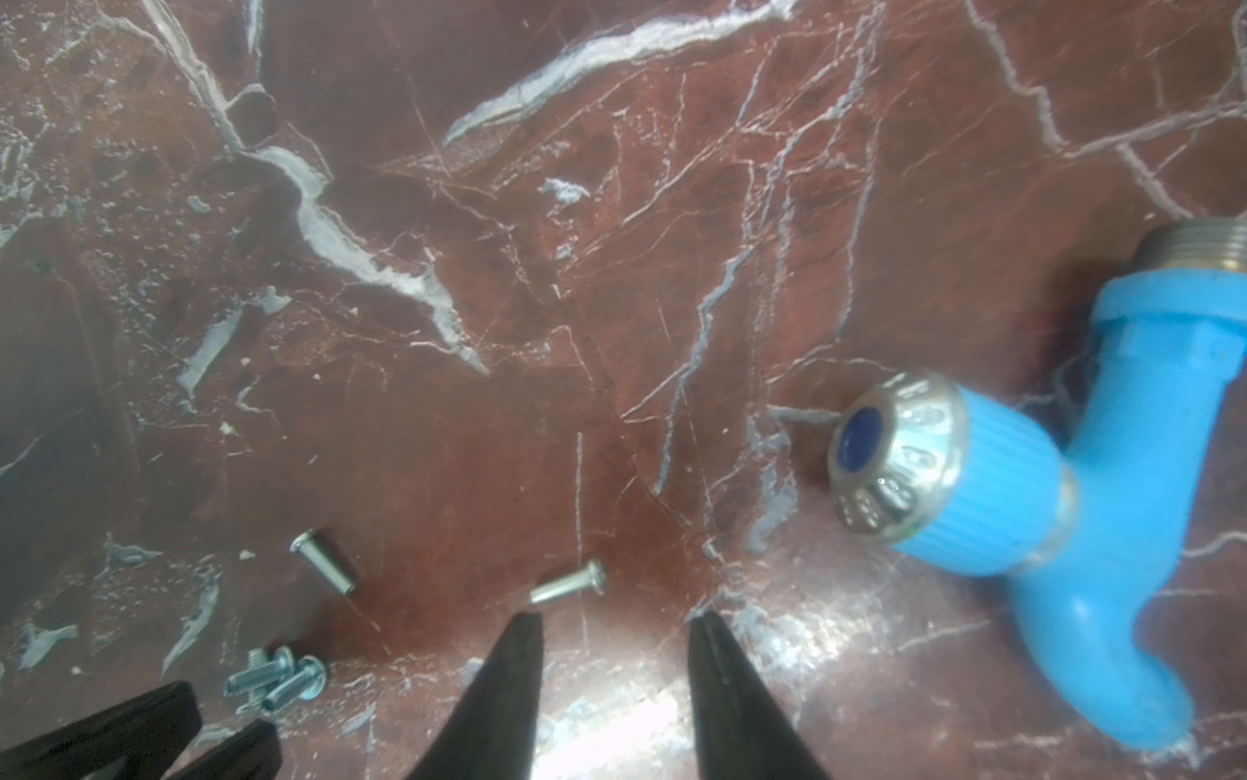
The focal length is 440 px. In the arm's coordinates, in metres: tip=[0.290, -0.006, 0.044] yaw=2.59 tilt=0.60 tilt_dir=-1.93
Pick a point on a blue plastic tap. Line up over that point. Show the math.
Blue plastic tap: at (1080, 487)
Spot straight below the gripper: (631, 584)
Gap right in the image ≈ 0.097 m
Gap up in the image ≈ 0.030 m
Image right, in the arm's axes = (cos(yaw), sin(yaw)) = (cos(2.59), sin(2.59)) = (-0.852, 0.524)
Image up, in the arm's axes = (-sin(yaw), cos(yaw)) = (-0.524, -0.852)
Move = gap right * image right + gap up * image up = 0.097 * (-0.852, 0.524) + 0.030 * (-0.524, -0.852) = (-0.098, 0.025) m
New position = tip + move = (0.290, -0.006) + (-0.098, 0.025) = (0.192, 0.019) m
Distance to move = sqrt((-0.098)^2 + 0.025^2) = 0.101 m
Lined up before moving (within 0.02 m)? 0.101 >= 0.02, so no
